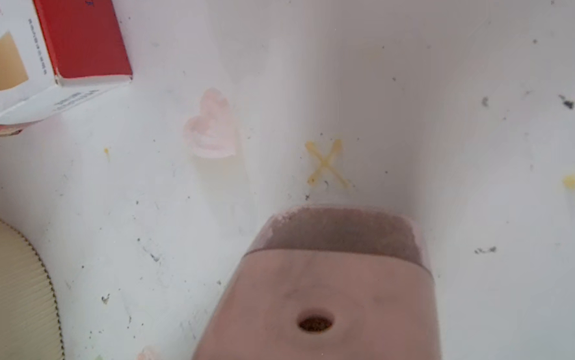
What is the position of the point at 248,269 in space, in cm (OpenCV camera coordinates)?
(-0.9, 1.9, 10.3)

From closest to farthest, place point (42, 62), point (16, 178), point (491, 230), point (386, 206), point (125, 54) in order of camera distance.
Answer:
point (491, 230), point (386, 206), point (42, 62), point (125, 54), point (16, 178)

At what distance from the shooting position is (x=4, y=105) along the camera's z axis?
0.243 m

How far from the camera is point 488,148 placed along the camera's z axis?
6.37 inches

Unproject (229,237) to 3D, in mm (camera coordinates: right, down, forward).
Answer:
(-31, 28, 241)

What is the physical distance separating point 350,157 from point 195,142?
0.090 m

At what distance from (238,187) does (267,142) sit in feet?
0.098

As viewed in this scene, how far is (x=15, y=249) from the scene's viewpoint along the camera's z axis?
33.5 cm

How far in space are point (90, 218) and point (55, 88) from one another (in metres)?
0.107

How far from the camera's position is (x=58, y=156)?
0.304m

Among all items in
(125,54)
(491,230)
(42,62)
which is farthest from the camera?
(125,54)

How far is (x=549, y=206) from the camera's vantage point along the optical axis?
0.512 feet

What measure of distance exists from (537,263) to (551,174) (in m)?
0.033

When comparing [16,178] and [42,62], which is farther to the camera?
[16,178]

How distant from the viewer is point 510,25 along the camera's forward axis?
0.486 feet

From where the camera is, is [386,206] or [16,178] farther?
[16,178]

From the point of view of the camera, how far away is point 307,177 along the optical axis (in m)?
0.206

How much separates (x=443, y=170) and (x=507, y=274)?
4.5cm

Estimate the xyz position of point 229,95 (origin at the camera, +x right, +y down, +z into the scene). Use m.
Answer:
(-0.028, -0.040, 0.219)

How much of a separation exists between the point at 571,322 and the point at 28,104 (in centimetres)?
27.0

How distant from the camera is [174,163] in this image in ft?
0.817

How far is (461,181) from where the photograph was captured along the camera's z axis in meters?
0.170
